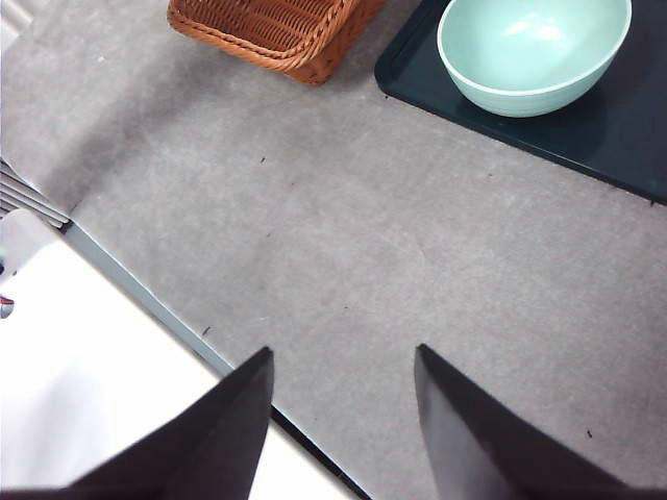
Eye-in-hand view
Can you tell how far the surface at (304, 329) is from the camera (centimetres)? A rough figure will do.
The depth is 35 centimetres.
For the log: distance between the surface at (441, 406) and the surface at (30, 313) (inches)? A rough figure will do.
18 inches or so.
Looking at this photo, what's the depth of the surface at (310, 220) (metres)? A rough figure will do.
Around 0.38 metres.
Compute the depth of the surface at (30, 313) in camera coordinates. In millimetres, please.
About 444 millimetres from the camera.
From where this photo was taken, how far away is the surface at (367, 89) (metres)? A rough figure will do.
That's 0.41 metres.
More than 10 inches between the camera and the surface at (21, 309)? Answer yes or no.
yes
